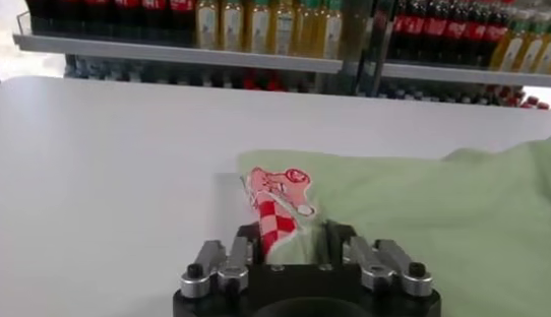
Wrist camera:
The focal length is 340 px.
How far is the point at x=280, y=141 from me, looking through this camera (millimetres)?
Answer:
358
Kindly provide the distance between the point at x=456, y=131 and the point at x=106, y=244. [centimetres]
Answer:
42.2
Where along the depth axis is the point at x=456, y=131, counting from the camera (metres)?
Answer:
0.437
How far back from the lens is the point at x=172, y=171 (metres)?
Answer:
0.290
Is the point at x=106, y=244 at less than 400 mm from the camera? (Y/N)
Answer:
Y.
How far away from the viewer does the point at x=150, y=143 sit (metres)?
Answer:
0.323
